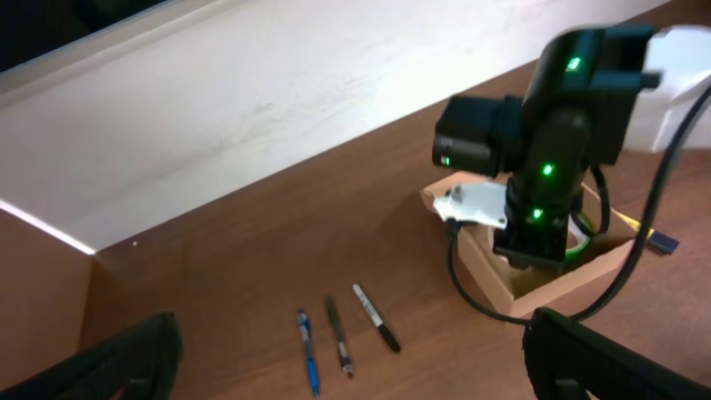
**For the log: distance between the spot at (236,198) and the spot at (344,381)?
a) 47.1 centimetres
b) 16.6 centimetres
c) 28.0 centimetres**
a) 47.1 centimetres

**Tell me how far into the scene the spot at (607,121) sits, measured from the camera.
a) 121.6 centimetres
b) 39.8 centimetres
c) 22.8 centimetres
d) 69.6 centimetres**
c) 22.8 centimetres

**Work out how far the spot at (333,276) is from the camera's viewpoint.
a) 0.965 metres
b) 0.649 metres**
b) 0.649 metres

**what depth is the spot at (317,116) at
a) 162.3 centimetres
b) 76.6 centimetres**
b) 76.6 centimetres

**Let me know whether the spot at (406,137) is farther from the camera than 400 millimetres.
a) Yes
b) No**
a) Yes

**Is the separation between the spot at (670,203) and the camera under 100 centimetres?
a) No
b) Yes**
b) Yes

